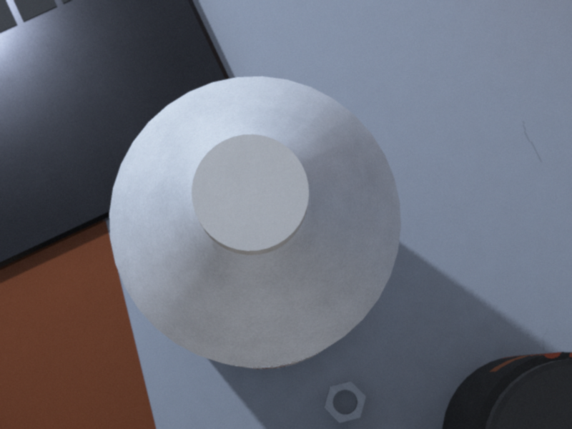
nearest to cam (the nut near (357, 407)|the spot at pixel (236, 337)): spot at pixel (236, 337)
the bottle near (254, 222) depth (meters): 0.43
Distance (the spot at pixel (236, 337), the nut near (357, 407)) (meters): 0.24
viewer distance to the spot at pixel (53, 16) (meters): 0.74
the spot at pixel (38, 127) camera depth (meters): 0.74
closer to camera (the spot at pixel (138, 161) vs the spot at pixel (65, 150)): spot at pixel (138, 161)
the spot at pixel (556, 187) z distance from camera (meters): 0.75
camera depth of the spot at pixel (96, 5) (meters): 0.74
